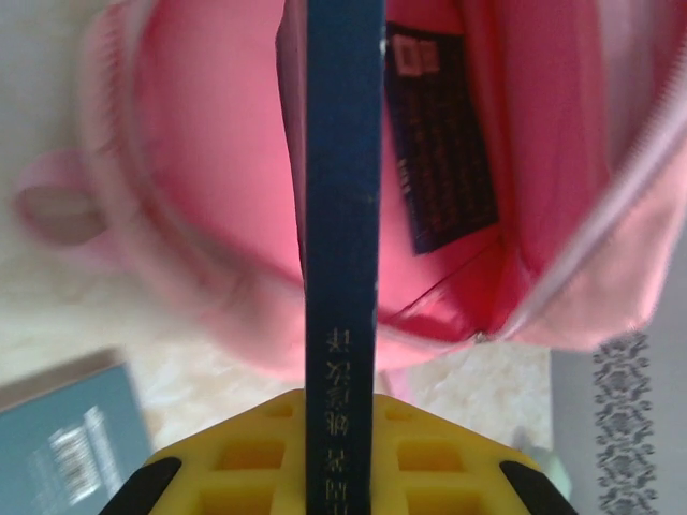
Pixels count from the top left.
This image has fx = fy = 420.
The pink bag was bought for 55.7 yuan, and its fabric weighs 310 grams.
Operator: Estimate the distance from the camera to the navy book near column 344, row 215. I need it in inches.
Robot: 1.9 in
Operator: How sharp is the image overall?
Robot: Soft, with a blurry background
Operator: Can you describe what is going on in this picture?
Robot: A yellow and black gripper is holding a thin navy book with its spine facing the camera. Behind it, an open pink zippered bag with a dark printed item inside lies on a pale marble-like surface. A grey-teal item with a barcode is at the lower left, and a grey area with a dark ornate pattern is on the right.
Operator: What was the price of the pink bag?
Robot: The pink bag cost 55.7 yuan.
